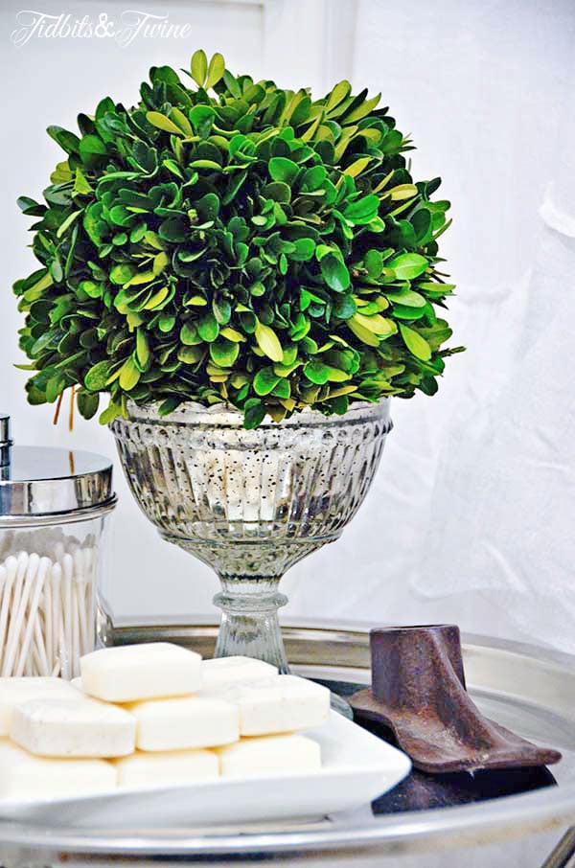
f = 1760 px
Q: The cotton swab at (33,609) or the white soap bar at (73,727): which one is nearer the camera? Format: JSON
A: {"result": "white soap bar"}
Q: Does the preserved boxwood sphere sit beyond the 0.54 metres mark from the camera? Format: JSON
A: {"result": true}
Q: The mercury glass pedestal bowl at (251,498) — depth? (in m) Format: JSON
A: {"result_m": 0.981}
Q: Farther one, the rusted iron shoe last or the spot at (7,67)? Format: JSON
A: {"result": "spot at (7,67)"}
Q: Please report the distance between the lens and the spot at (257,467). (in m) Format: JSON
A: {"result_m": 0.974}
Q: Distance from camera: which is greater, the spot at (186,368) or the spot at (538,604)? Format: JSON
A: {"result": "spot at (538,604)"}
